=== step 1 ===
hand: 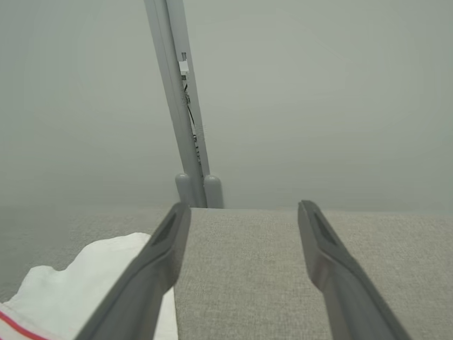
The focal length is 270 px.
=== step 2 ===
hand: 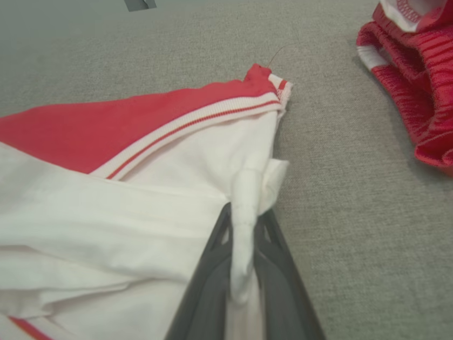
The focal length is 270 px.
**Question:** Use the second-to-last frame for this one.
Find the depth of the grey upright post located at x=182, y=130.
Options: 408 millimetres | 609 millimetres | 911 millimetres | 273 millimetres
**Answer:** 609 millimetres

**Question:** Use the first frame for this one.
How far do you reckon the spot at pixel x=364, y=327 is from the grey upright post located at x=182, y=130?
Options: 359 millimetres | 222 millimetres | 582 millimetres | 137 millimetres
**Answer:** 582 millimetres

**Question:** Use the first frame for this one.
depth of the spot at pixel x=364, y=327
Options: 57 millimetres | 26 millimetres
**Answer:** 57 millimetres

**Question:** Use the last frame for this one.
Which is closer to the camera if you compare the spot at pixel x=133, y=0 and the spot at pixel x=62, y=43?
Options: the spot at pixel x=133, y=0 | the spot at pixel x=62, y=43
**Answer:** the spot at pixel x=62, y=43

